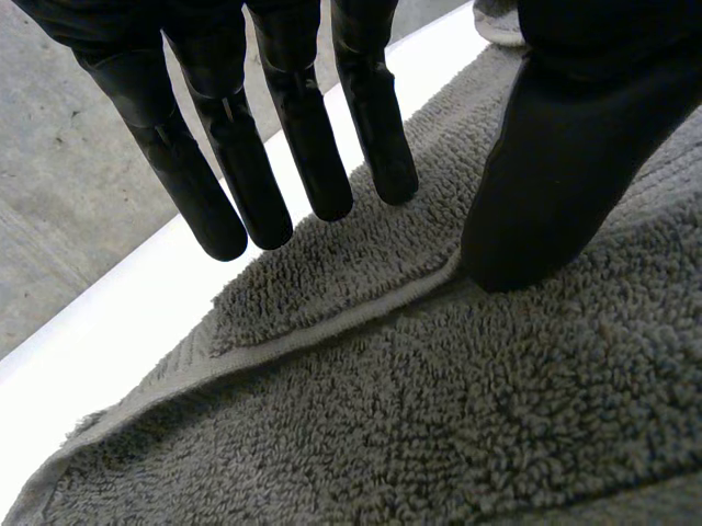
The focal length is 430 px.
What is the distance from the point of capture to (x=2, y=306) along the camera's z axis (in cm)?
47.4

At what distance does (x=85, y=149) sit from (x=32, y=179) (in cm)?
6.8

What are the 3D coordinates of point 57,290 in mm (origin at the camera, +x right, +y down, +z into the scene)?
(-350, 29, 507)

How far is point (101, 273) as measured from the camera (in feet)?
1.755

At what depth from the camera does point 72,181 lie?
1.701 feet

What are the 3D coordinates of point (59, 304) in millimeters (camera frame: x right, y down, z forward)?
(-348, 45, 508)

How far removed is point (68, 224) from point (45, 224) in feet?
0.075

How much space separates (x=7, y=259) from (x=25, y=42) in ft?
0.820

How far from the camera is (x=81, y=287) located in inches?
20.57

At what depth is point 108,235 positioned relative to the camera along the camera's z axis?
1.782 feet

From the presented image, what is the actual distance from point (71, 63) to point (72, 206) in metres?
0.175

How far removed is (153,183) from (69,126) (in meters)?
0.112

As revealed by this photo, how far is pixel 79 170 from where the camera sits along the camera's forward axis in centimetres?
52.4

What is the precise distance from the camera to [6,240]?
477 millimetres

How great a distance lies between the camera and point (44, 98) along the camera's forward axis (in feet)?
1.643

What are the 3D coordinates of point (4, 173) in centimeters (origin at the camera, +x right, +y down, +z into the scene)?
(-38.8, -10.4, 47.7)

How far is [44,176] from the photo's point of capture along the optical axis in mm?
500
